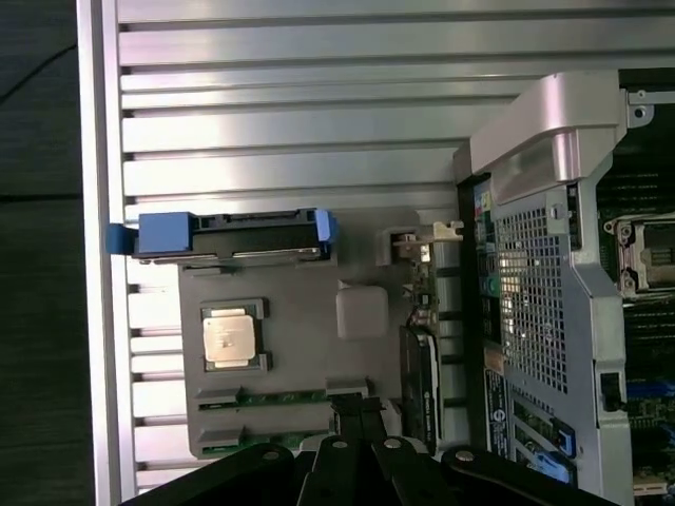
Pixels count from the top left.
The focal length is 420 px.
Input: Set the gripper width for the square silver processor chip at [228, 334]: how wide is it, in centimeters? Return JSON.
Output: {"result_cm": 4.3}
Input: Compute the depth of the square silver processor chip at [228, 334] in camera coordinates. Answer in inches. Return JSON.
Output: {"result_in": 13.9}
